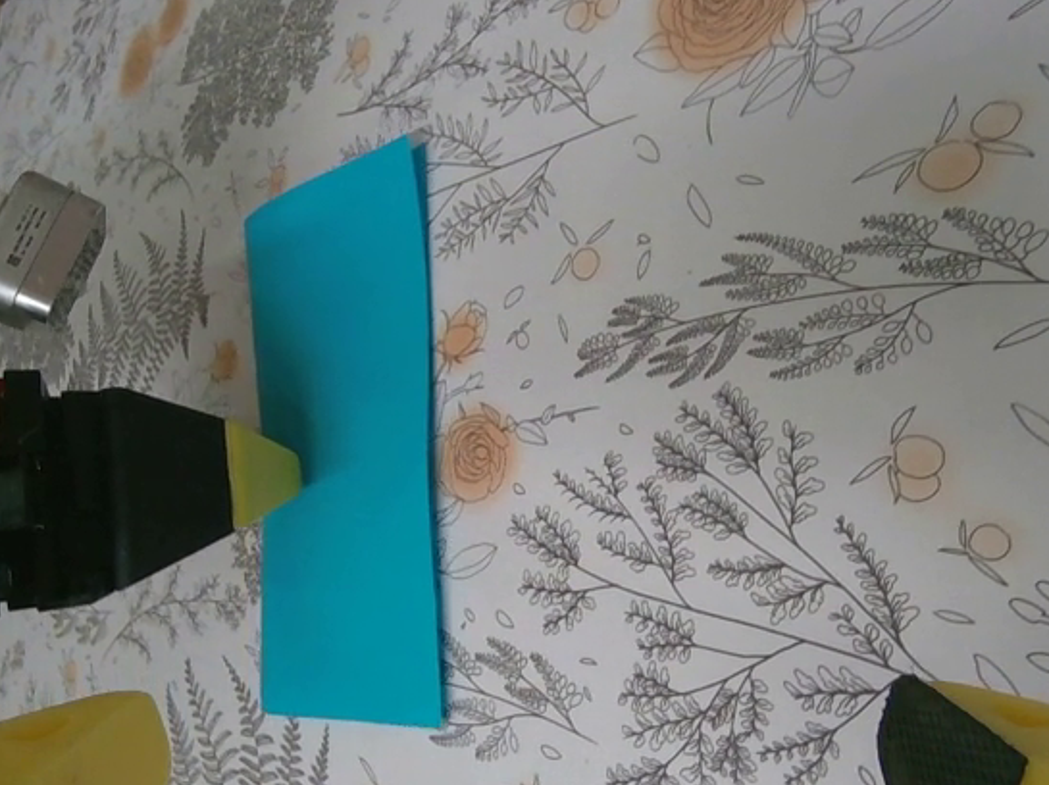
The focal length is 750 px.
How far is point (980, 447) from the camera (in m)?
0.14
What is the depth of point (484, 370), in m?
0.23
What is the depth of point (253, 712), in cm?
28.2
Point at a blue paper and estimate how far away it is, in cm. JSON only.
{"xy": [335, 247], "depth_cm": 27.8}
